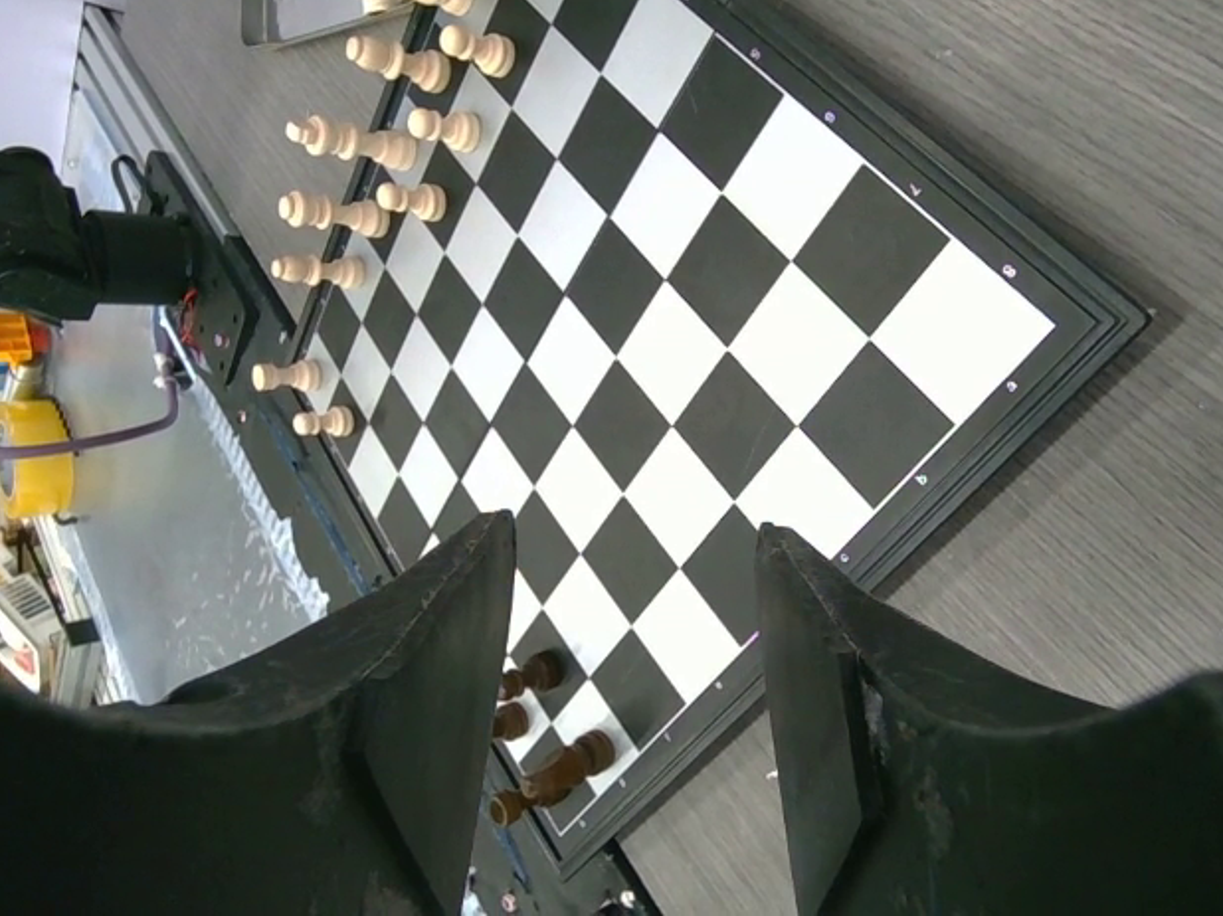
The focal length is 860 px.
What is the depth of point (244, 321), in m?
0.549
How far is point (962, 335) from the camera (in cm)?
22.8
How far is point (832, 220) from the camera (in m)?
0.250
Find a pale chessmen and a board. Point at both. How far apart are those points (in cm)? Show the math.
Pale chessmen: pixel (485, 50), depth ≈ 33.1 cm
Board: pixel (719, 331), depth ≈ 28.1 cm
Difference in the image plane ≈ 14.5 cm
Depth difference = 33.1 - 28.1 = 5.0 cm
Total distance = sqrt(difference in the image plane^2 + depth difference^2) = sqrt(14.5^2 + 5.0^2) = 15.3 cm
